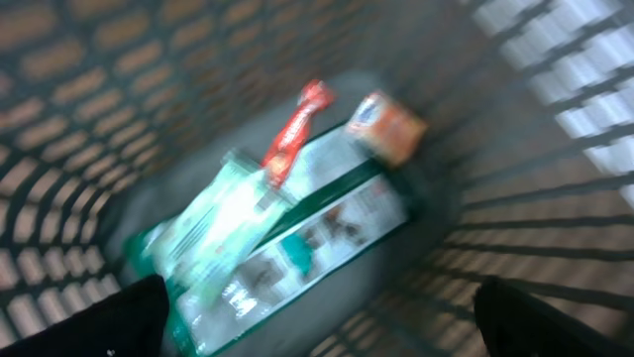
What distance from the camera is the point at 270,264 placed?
32.2 centimetres

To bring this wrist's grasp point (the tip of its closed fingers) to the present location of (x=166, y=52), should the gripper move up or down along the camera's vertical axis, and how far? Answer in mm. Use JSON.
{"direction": "up", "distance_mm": 112}

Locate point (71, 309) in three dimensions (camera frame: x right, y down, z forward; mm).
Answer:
(-182, 96, 234)

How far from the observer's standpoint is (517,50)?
0.25 m

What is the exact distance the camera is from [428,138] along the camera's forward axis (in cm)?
38.4

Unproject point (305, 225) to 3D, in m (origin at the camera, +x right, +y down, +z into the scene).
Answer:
(-0.015, 0.048, 0.337)

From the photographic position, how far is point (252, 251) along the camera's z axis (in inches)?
12.48

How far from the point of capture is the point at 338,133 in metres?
0.37

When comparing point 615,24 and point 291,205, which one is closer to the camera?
point 615,24

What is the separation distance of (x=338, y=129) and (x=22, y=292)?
0.30 meters

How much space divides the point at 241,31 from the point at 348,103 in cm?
19.1

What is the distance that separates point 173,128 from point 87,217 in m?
0.12

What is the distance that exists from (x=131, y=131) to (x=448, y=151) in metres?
0.32

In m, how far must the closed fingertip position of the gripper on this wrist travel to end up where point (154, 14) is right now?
0.17

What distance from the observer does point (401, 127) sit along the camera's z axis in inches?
14.29

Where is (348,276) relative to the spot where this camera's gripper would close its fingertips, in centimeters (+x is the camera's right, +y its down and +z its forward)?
(3.1, 6.8, 24.2)

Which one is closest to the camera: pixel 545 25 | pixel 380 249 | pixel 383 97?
pixel 545 25

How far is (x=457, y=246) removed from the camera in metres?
0.33

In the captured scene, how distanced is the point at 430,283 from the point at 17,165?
0.33m

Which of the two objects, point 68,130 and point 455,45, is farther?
point 455,45

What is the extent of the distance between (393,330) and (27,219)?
0.950 ft

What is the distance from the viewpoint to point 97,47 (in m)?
0.16

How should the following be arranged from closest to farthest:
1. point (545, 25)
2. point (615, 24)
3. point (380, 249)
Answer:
point (615, 24)
point (545, 25)
point (380, 249)

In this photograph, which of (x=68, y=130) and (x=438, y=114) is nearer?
(x=68, y=130)

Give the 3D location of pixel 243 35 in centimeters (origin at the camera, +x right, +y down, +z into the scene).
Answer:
(-5.4, -10.2, 22.7)

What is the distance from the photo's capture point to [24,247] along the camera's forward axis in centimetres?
21.8

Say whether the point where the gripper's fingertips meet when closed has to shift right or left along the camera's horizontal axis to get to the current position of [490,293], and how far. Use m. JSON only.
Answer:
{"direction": "right", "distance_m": 0.048}
